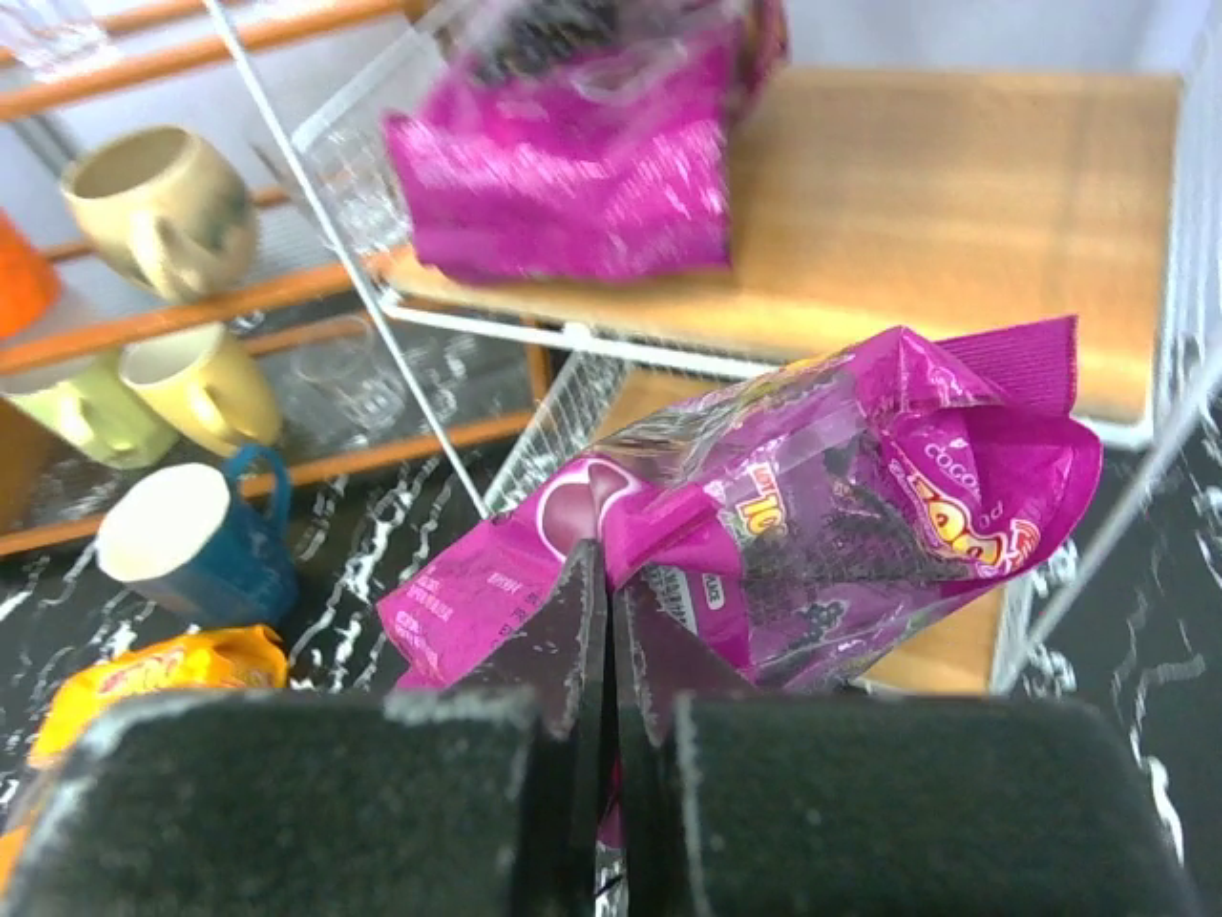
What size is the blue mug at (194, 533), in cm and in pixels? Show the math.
Real span ≈ 10.2 cm
Edge pixels: (189, 465), (201, 625)
Span in the image = √((201 − 189)² + (625 − 465)²) = 160 px
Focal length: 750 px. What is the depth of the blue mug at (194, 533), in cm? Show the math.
Distance = focal length × real span ÷ span in the image = 750 × 10.2 ÷ 160 = 47.8 cm
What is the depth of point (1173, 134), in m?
0.279
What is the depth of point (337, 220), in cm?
29.4
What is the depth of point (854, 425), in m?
0.148
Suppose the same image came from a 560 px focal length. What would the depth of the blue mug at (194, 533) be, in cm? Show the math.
Distance = focal length × real span ÷ span in the image = 560 × 10.2 ÷ 160 = 35.7 cm
